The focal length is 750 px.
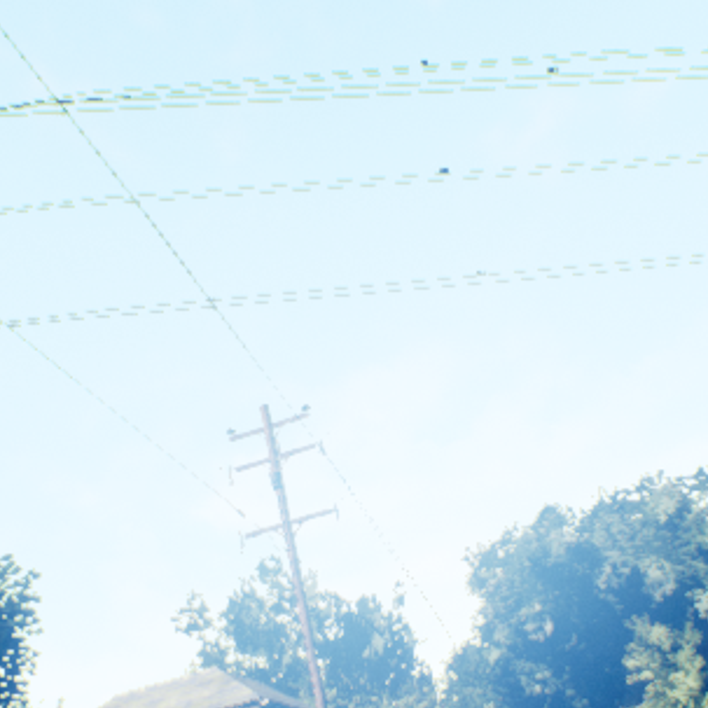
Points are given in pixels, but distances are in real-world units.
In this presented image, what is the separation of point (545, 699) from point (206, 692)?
39.4 meters

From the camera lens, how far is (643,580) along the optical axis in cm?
6481

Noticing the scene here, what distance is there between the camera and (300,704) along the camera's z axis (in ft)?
109

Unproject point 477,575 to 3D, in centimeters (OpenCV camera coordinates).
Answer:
(1193, 2223, 6944)

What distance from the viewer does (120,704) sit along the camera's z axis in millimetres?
30739

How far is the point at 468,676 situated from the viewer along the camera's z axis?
58696 millimetres

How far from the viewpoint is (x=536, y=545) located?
58044 mm

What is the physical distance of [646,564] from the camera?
216 feet

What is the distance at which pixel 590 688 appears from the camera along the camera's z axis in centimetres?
5656

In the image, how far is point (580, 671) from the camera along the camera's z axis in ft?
190

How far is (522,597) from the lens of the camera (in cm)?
5959

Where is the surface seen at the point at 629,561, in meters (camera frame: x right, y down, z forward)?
(26.79, 21.07, 70.28)

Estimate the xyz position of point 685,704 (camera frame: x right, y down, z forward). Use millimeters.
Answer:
(15665, 16873, 33025)
